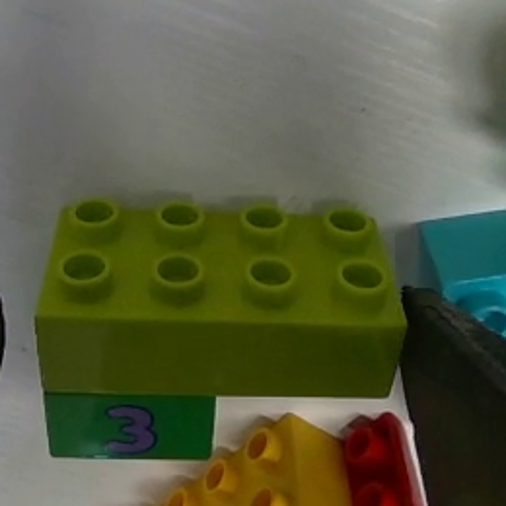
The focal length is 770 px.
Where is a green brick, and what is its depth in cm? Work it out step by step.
Location: (176, 298)
Opposite edges: (42, 295), (400, 304)
Span in pixels = √((400 - 42)² + (304 - 295)²) = 358 px
True span ≈ 5.8 cm
Distance = focal length × true span / span in pixels = 770 × 5.8 / 358 = 12.5 cm
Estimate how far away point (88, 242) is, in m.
0.133
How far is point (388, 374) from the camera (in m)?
0.128
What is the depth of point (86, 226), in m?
0.134
